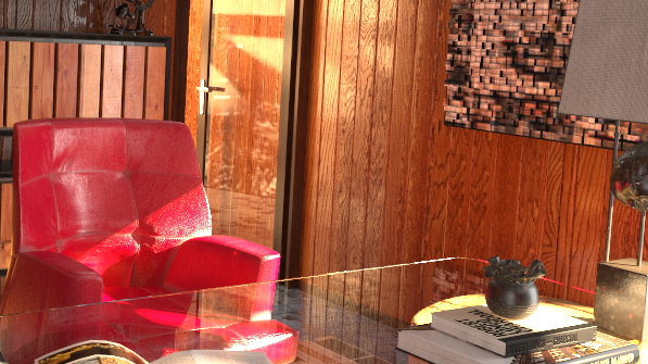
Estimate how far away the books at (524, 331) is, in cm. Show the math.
Endpoints: (431, 327), (594, 325)
True size ≈ 31.6 cm
Apparent size = √((594 − 431)² + (327 − 325)²) = 163 px
Focal length ≈ 960 px
Distance from the camera = focal length × true size / apparent size = 960 × 31.6 / 163 = 186.1 cm
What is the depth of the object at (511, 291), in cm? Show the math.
Endpoints: (514, 259), (514, 319)
True size ≈ 11.7 cm
Apparent size = 319 − 259 = 60 px
Distance from the camera = focal length × true size / apparent size = 960 × 11.7 / 60 = 187.2 cm
